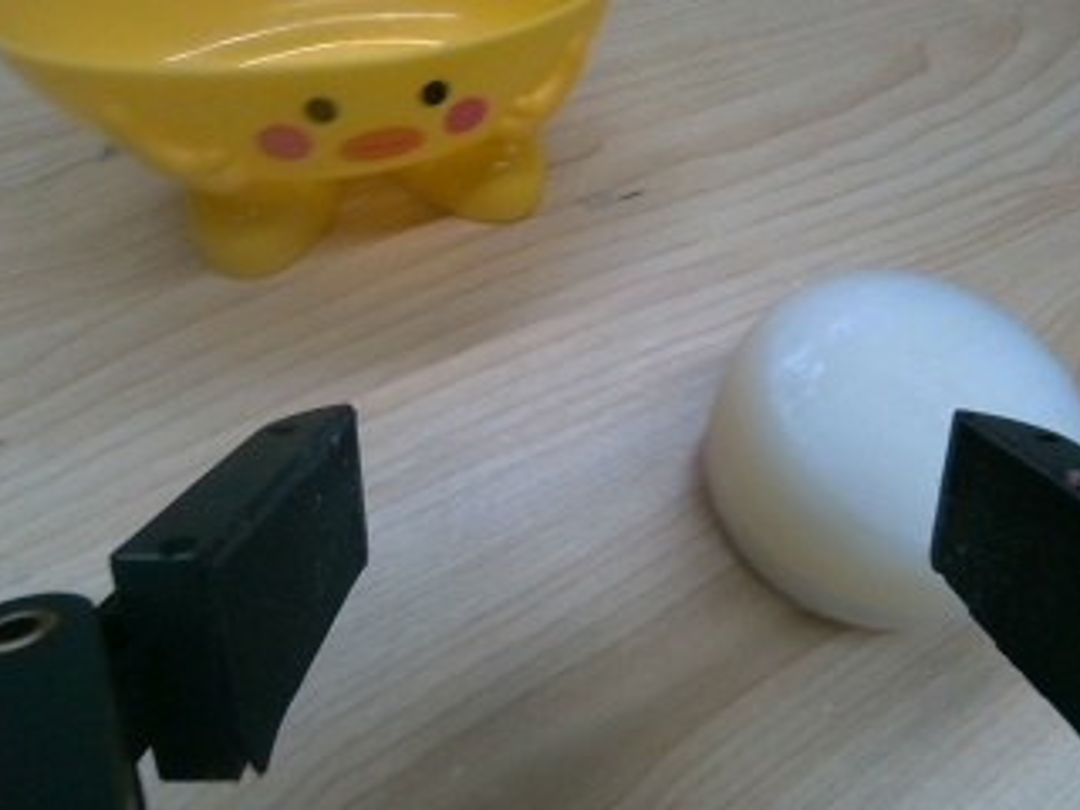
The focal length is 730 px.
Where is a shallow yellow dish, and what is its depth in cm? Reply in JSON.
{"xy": [271, 96], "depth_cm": 12.7}
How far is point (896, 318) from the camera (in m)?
0.132
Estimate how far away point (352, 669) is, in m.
0.127
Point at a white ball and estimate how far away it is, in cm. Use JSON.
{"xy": [882, 349], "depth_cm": 12.8}
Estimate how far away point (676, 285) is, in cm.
18.2
